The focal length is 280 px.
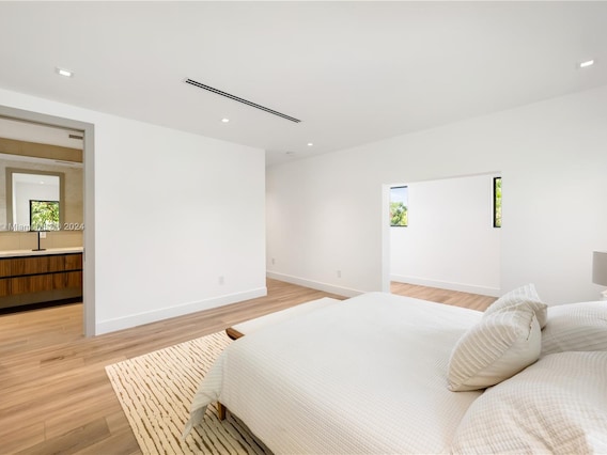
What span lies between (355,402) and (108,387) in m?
2.13

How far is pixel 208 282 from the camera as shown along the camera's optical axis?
4220 millimetres

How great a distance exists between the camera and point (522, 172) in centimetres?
332

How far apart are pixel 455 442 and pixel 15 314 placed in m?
5.41

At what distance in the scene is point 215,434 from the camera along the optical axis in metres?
1.72

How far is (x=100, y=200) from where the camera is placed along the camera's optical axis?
317 centimetres

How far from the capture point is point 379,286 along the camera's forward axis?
4.62m

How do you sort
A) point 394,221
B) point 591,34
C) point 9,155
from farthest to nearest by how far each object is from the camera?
point 394,221 > point 9,155 > point 591,34

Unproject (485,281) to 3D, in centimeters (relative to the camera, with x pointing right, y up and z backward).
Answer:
(322, -96, -507)

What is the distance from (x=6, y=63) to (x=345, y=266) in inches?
191

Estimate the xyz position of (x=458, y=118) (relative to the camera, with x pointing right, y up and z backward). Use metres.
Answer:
(1.96, 1.39, -3.60)

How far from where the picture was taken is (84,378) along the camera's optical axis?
7.44 ft

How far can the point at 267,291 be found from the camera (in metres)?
5.32

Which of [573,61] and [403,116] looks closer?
[573,61]

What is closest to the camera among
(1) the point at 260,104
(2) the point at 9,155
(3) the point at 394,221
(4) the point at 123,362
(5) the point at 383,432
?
(5) the point at 383,432

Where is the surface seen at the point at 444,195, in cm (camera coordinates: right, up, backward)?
(277, 63, -562)

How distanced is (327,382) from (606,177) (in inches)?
137

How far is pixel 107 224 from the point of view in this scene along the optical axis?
10.6 ft

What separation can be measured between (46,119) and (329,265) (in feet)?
15.0

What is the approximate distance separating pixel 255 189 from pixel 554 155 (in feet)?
13.1

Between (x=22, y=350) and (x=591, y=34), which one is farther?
(x=22, y=350)

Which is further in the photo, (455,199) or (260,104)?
(455,199)

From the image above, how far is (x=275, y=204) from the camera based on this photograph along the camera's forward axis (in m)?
6.50
